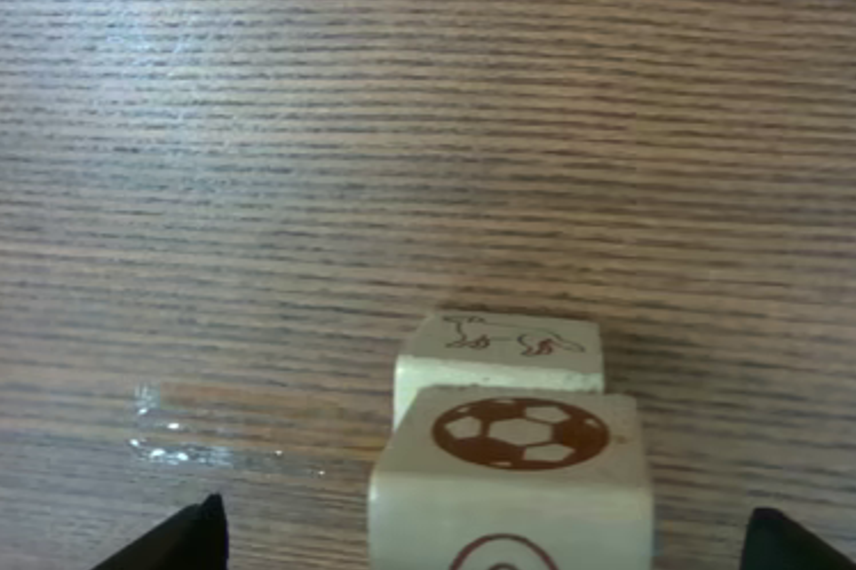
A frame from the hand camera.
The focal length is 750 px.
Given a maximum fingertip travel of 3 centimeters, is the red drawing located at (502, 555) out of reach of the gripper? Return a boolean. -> False
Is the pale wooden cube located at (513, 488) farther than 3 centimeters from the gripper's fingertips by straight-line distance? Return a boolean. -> False
